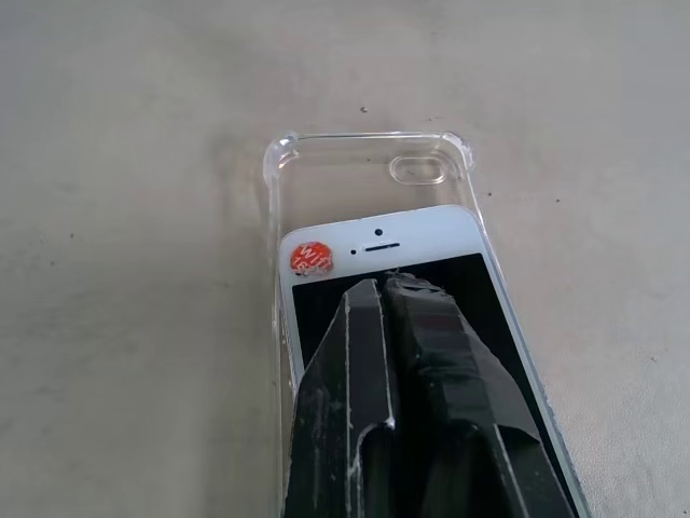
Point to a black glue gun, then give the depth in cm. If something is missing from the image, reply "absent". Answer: absent
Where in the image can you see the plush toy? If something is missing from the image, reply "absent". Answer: absent
Find the white smartphone. Give the pixel, then the depth in cm. If something is missing from the image, reply "absent". Answer: column 376, row 243, 11 cm
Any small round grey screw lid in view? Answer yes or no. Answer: No.
